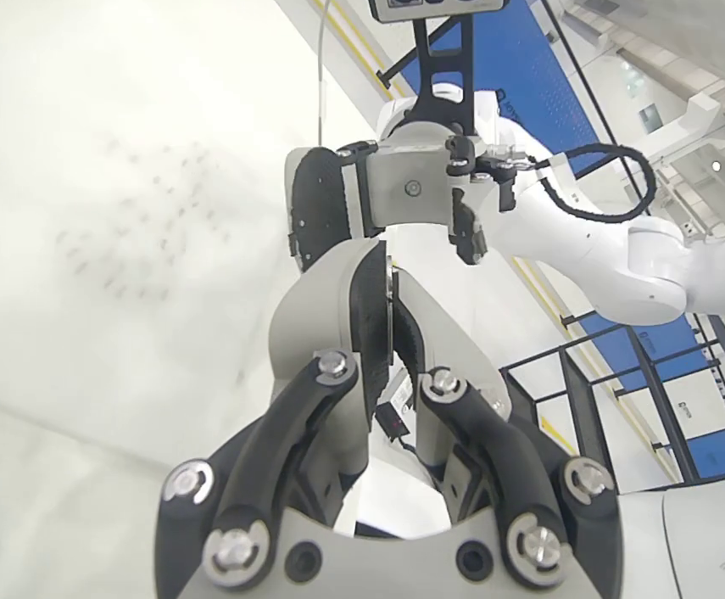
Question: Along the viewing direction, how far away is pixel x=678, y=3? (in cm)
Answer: Around 484.3 centimetres.

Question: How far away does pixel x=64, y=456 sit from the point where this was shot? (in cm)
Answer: Around 18.2 centimetres.

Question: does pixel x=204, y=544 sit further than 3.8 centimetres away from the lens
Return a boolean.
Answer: True

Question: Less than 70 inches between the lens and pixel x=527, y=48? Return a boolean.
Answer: False

